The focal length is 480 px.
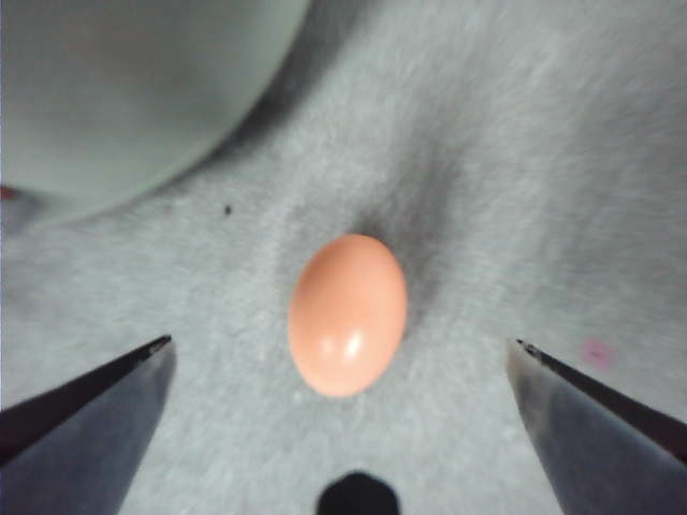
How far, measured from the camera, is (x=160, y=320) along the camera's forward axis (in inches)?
8.43

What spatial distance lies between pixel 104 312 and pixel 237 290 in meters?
0.06

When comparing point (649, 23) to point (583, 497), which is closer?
point (583, 497)

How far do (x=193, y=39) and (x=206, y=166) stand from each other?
0.259 feet

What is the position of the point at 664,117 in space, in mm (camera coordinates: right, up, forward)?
(120, 53, 187)

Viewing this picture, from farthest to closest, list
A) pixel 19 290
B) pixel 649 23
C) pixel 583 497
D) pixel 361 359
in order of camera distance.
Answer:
1. pixel 19 290
2. pixel 649 23
3. pixel 361 359
4. pixel 583 497

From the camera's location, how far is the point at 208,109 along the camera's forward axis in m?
0.17

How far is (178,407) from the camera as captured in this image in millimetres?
211

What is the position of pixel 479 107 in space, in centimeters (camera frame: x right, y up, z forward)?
(5.2, 6.0, 19.8)

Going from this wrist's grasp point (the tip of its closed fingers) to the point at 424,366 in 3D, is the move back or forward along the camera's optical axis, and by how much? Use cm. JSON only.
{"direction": "forward", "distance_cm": 6.2}

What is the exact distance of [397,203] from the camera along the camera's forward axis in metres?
0.20

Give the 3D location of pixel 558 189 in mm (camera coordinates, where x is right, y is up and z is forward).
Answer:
(81, 26, 191)

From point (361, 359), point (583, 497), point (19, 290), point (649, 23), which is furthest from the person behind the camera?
point (19, 290)

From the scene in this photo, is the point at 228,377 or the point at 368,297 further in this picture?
the point at 228,377

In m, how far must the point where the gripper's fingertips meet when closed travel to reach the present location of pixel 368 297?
0.04

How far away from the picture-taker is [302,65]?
210 mm

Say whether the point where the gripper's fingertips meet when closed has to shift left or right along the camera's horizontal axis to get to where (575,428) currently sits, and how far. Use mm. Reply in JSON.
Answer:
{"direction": "right", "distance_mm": 48}

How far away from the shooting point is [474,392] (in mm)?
192

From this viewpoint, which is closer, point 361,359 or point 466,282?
point 361,359

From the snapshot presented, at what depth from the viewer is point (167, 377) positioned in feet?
0.39

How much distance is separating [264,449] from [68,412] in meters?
0.13

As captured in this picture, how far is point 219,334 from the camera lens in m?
0.21

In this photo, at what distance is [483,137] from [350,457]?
0.464ft

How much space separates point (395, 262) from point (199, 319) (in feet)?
0.30

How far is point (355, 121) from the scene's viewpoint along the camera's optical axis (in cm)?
20.5

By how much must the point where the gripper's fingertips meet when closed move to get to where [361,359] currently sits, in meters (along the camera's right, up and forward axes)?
(0.003, -0.010, 0.033)

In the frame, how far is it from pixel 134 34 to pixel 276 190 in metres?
0.09
